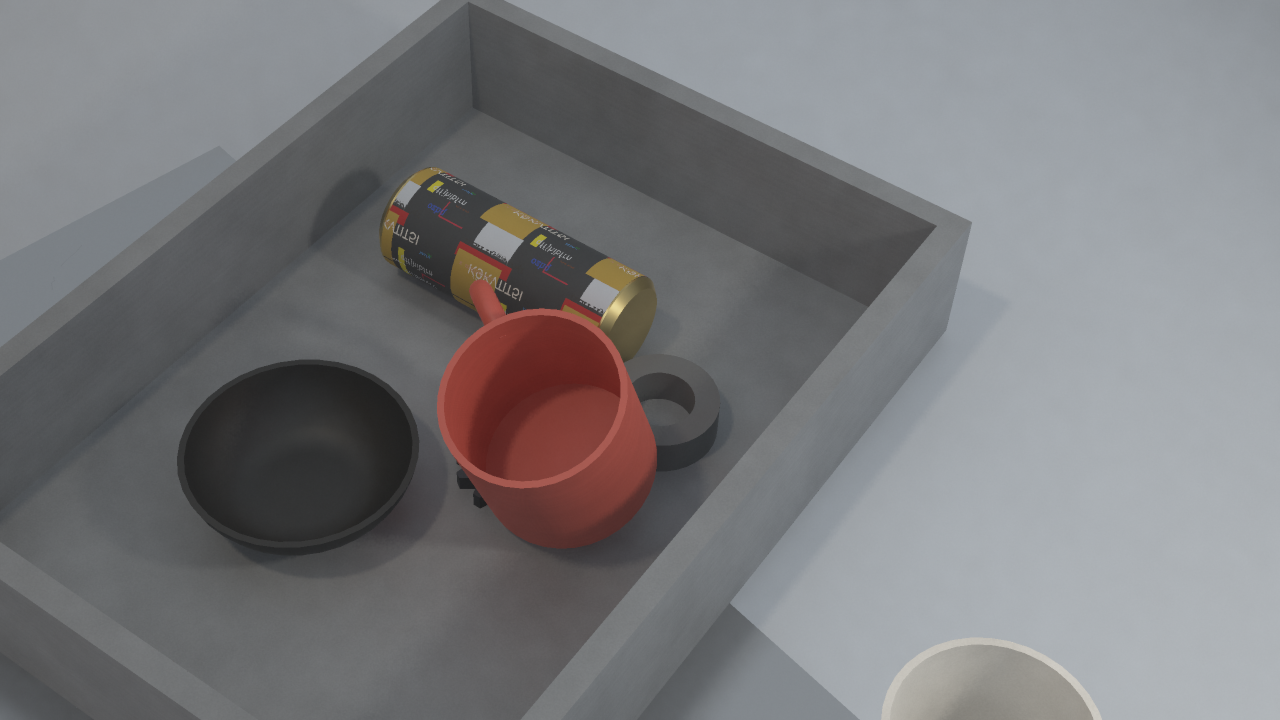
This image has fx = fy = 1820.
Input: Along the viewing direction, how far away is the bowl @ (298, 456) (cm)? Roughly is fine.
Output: 83 cm or so.
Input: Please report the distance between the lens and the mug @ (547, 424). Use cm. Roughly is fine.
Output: Close to 82 cm.
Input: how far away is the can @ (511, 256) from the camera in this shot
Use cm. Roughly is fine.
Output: It's about 85 cm away.
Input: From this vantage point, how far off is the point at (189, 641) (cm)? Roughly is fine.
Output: Its depth is about 77 cm.
